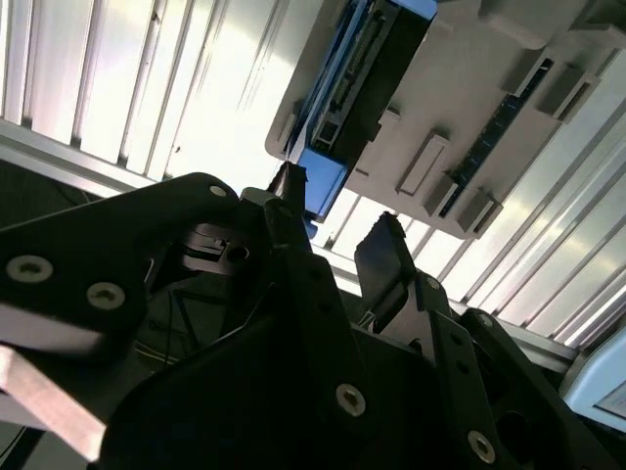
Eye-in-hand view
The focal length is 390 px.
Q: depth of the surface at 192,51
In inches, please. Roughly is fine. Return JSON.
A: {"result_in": 12}
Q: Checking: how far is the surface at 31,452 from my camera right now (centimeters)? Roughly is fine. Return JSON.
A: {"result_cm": 96}
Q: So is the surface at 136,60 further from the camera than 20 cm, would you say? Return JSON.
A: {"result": true}
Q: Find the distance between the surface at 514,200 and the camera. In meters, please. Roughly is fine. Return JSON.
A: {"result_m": 0.35}
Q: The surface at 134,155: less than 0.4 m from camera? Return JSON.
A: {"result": true}
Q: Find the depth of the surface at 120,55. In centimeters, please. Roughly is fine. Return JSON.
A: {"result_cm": 29}
